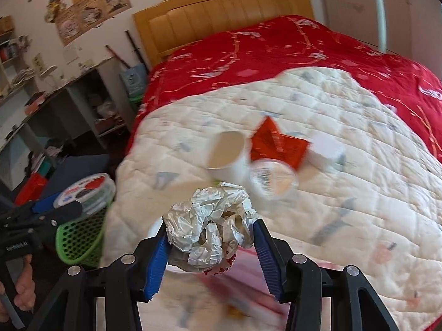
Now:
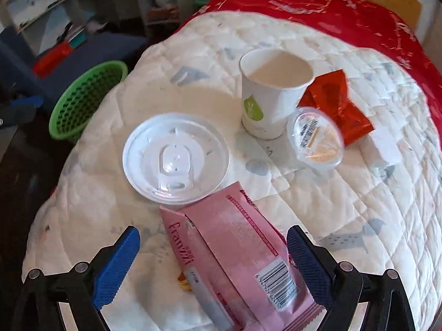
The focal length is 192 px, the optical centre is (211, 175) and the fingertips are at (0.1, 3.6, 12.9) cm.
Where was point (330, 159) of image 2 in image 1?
[289, 186]
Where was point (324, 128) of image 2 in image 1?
[273, 168]
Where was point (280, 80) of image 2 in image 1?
[229, 155]
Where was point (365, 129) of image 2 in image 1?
[304, 148]
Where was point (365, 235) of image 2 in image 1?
[343, 216]
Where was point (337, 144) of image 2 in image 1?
[289, 173]
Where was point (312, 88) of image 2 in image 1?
[254, 144]
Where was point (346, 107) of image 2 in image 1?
[283, 142]
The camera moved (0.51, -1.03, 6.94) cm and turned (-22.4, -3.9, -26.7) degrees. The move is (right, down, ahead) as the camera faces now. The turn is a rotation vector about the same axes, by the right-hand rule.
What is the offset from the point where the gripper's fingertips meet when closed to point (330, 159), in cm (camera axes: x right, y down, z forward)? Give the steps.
Same point in image 1: (289, 186)
Lens distortion: too large to triangulate
Depth ≈ 16.4 cm
Right of the camera ≈ 11.8 cm
Down from the camera ≈ -1.6 cm
Offset = (right, down, depth) − fingertips = (11.8, -1.6, 16.4) − (0.1, 3.6, 12.9) = (11.7, -5.2, 3.5) cm
Between the fingers? no
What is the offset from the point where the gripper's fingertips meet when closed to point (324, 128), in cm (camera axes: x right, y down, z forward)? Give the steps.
Same point in image 1: (273, 168)
Lens distortion: too large to triangulate
Depth ≈ 17.1 cm
Right of the camera ≈ 11.8 cm
Down from the camera ≈ -5.0 cm
Offset = (right, down, depth) − fingertips = (11.8, -5.0, 17.1) − (0.1, 3.6, 12.9) = (11.7, -8.6, 4.2) cm
Between the fingers? no
